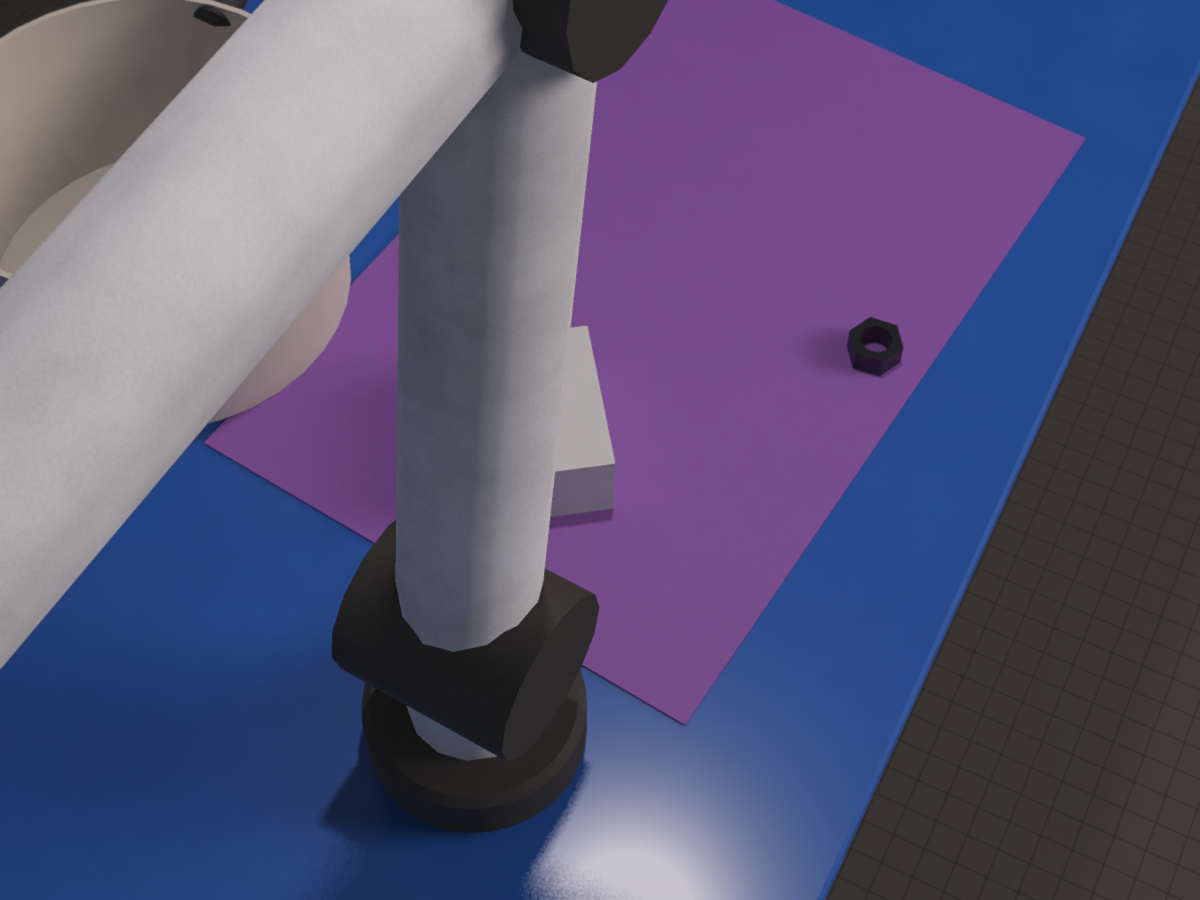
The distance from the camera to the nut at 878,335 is 38.4 inches.
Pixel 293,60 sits 18.0 inches from the camera.
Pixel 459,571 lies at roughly 27.3 inches from the camera.
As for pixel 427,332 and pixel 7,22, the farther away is pixel 7,22.
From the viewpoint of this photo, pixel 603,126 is 42.0 inches away.
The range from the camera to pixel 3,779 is 33.1 inches.
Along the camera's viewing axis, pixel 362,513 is 36.2 inches out.
